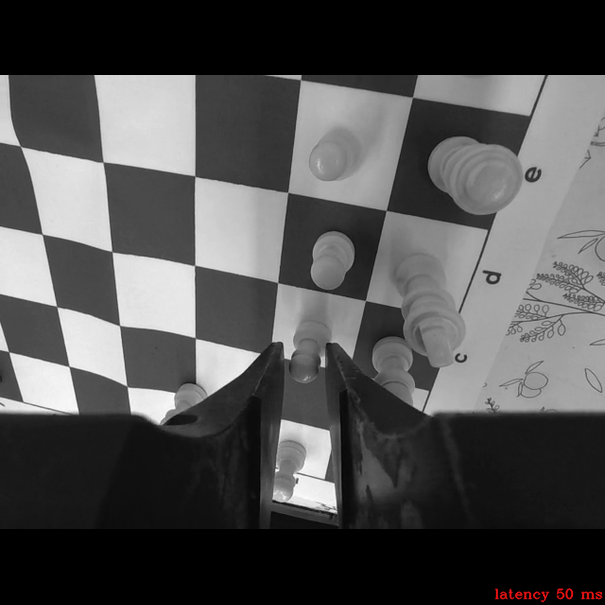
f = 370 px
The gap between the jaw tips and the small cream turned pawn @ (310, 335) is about 10 mm.
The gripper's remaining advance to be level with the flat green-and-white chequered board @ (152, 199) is 48 mm.
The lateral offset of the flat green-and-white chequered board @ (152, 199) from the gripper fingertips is 60 mm left.
